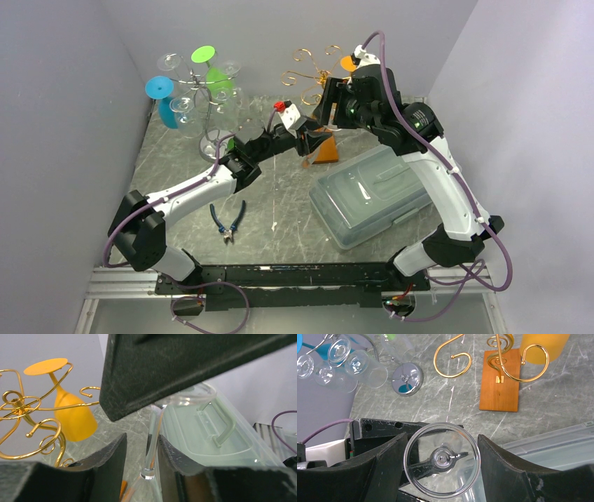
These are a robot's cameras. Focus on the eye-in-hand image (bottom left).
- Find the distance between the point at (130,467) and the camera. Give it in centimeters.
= 50.0
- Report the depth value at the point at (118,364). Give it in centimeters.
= 6.2
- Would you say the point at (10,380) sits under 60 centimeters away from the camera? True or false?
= true
